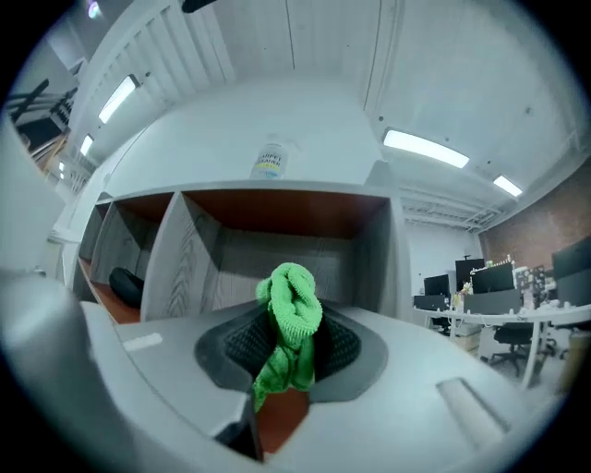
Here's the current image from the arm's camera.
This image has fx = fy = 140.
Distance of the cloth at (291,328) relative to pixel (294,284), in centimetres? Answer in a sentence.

The segment joining pixel (294,284) and the cloth at (291,328) has a length of 2.7 cm.

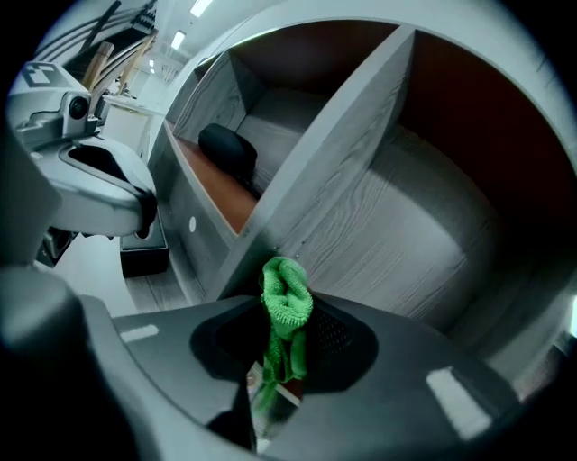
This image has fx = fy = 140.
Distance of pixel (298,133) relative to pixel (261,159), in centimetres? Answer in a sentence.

The segment joining pixel (261,159) and pixel (298,133) has a length of 8.6 cm.

